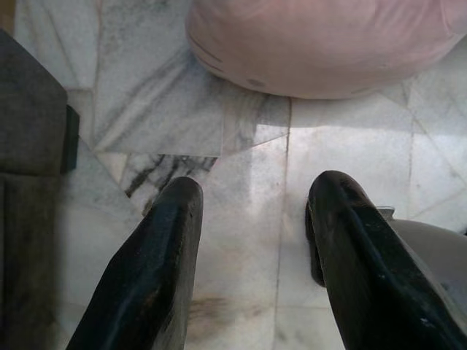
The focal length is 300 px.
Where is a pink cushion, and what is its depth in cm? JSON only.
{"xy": [305, 49], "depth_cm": 40.0}
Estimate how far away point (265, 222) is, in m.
0.631
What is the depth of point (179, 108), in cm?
64.2
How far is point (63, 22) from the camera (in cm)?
66.1
